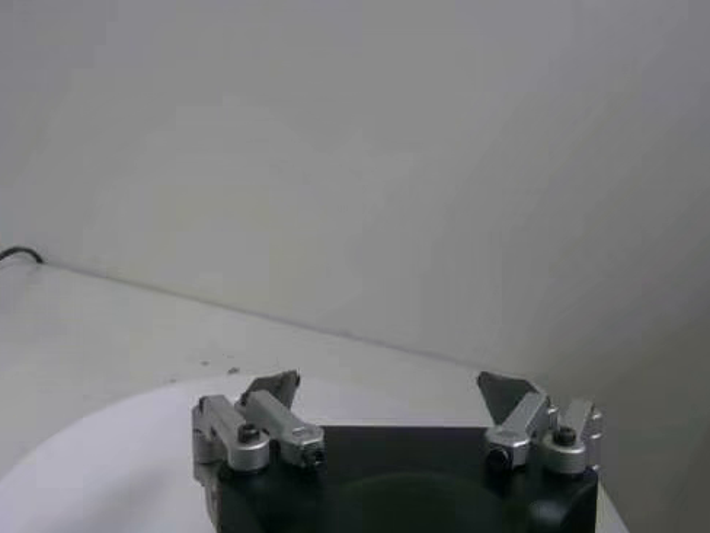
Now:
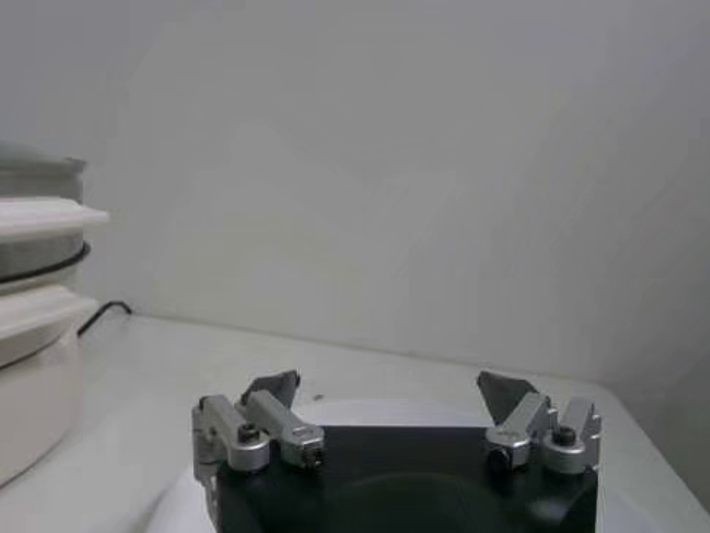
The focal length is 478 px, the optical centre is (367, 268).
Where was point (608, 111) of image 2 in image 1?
[573, 99]
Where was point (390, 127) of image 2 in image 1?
[345, 88]
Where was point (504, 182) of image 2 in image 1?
[459, 162]
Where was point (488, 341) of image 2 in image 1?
[426, 327]
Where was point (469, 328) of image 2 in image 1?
[408, 312]
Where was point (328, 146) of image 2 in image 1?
[276, 101]
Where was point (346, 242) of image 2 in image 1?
[287, 208]
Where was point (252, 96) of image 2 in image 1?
[197, 35]
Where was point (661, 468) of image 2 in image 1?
hidden
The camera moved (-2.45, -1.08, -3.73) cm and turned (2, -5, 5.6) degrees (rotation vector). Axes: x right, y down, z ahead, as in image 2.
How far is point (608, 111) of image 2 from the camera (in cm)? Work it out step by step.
In image 1: (573, 99)
Lens distortion: small
With the camera's turn undone = (573, 99) rotated by (-2, 5, -5.6) degrees = (604, 89)
Shift in y = 89 - 111 = -22 px
Pixels from centre = 89 - 268 = -179 px
Depth = (focal length * move down - pixels from centre * move ahead) / shift = (478 * (-1.08) - (-179) * (-3.73)) / (-22) = (-516.24 - 667.67) / (-22) = -1183.91 / (-22) = 53.8 cm
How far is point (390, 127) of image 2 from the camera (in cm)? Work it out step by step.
In image 1: (345, 88)
Lens distortion: small
With the camera's turn undone = (345, 88) rotated by (-2, 5, -5.6) degrees = (370, 108)
Shift in x = 370 - 390 = -20 px
Pixels from centre = 370 - 367 = 3 px
Depth = (focal length * move right - pixels from centre * move ahead) / shift = (478 * (-2.45) - 3 * (-3.73)) / (-20) = (-1171.1 - (-11.19)) / (-20) = -1159.91 / (-20) = 58.0 cm
